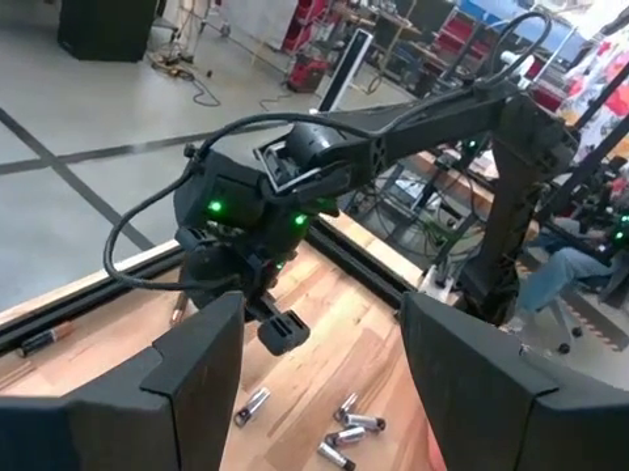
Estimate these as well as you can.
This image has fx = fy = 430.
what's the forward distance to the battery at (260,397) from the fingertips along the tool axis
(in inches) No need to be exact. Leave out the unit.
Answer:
11
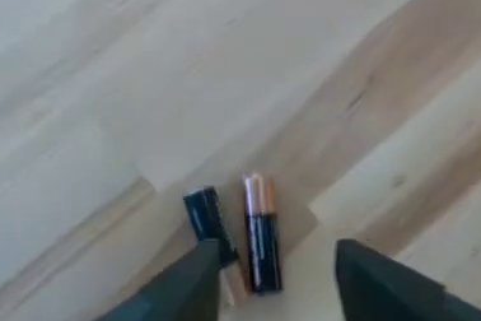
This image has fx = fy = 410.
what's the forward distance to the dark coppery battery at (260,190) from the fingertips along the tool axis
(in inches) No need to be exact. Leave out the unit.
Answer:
3
